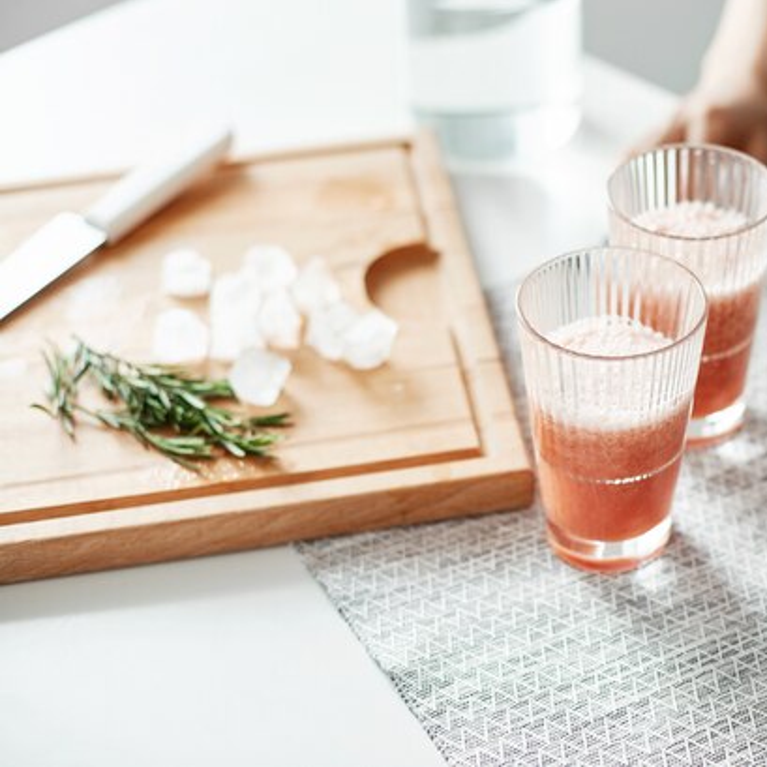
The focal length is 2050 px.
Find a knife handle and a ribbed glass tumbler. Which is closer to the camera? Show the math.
Knife handle: pixel (156, 184), depth ≈ 111.2 cm
Ribbed glass tumbler: pixel (608, 398), depth ≈ 88.5 cm
Comparison: 88.5 < 111.2
Closer: ribbed glass tumbler
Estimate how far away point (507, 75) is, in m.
1.192
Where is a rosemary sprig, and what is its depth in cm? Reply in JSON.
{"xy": [156, 406], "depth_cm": 98.0}
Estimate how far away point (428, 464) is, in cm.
97.2
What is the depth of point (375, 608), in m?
0.930
